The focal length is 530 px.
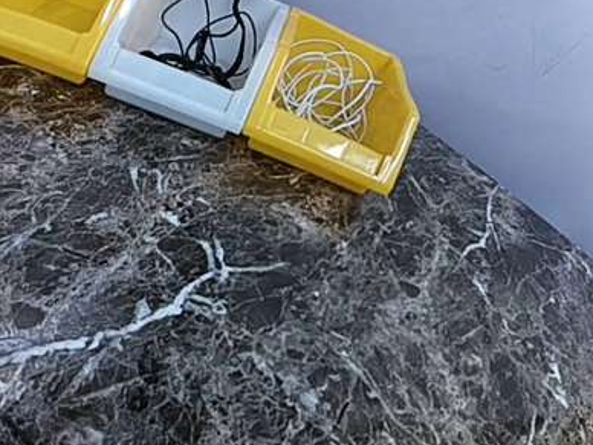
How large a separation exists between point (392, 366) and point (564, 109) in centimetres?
45.0

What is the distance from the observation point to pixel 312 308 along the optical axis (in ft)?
1.006

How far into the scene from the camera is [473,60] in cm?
61.3

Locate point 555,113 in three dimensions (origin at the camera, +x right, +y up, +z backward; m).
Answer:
(0.317, 0.138, -0.584)

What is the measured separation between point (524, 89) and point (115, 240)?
0.522m

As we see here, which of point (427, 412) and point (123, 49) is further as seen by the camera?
point (123, 49)

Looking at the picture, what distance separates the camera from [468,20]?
598mm

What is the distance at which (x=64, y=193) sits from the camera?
293 millimetres

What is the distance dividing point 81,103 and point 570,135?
0.544 meters

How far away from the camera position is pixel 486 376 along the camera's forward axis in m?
0.321

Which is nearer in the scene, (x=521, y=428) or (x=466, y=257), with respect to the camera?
(x=521, y=428)

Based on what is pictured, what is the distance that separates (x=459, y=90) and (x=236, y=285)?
465 mm

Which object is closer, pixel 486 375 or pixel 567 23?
pixel 486 375

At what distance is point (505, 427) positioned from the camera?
0.292m

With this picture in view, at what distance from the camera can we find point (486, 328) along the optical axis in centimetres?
36.3

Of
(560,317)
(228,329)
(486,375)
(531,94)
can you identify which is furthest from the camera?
(531,94)

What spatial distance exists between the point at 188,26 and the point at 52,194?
0.271 m

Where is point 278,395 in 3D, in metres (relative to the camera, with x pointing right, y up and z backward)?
(-0.010, -0.086, -0.252)

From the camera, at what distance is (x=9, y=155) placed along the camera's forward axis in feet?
0.969

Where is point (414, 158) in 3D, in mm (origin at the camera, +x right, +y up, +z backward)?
(121, 67, -529)

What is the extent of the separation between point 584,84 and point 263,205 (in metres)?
0.441

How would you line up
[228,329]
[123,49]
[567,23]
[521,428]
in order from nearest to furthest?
1. [228,329]
2. [521,428]
3. [123,49]
4. [567,23]

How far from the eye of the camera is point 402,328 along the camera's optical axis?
325mm
